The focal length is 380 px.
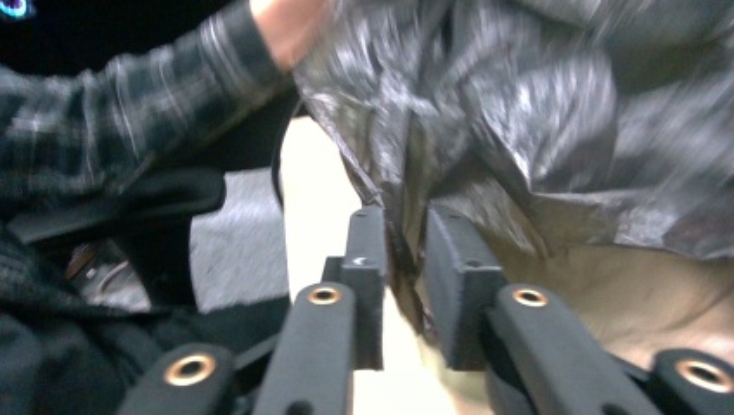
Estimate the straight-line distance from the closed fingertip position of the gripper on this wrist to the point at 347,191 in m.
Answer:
0.301

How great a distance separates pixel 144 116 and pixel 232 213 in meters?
1.198

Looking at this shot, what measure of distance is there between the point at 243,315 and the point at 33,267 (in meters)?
0.196

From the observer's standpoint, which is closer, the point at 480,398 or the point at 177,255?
the point at 480,398

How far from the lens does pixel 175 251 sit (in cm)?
50.0

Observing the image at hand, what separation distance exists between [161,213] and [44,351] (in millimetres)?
180

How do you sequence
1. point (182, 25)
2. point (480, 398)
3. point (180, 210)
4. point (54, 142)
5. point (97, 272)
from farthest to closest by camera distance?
point (97, 272), point (182, 25), point (180, 210), point (54, 142), point (480, 398)

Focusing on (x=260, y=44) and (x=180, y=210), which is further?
(x=180, y=210)

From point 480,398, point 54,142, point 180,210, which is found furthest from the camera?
point 180,210

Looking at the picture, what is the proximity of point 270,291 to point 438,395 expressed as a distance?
1.019 meters

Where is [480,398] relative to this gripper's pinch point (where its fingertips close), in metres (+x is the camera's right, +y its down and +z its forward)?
(0.063, 0.114, 0.123)

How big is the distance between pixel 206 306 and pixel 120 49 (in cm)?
77.9

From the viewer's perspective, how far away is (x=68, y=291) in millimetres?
376

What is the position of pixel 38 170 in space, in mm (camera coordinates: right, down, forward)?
(-298, -34, 340)

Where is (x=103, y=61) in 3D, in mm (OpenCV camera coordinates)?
(-734, -407, 1040)

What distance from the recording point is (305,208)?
395mm

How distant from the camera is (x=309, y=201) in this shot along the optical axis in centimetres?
40.3

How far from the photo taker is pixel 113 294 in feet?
4.006

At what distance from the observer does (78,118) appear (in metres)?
0.343

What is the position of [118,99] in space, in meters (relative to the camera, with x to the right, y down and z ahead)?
(-0.231, -0.101, 0.349)

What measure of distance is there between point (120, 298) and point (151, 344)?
1.042 meters

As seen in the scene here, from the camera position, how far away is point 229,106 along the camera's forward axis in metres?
0.367

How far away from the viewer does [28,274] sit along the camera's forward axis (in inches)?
13.11

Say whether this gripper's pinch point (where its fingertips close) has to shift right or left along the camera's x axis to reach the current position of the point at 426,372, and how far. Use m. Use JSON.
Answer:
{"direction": "right", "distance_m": 0.031}

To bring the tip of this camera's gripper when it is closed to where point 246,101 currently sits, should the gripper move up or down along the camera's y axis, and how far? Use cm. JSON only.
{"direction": "up", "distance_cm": 11.1}

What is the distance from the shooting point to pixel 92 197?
38.0cm

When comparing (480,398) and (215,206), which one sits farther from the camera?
(215,206)
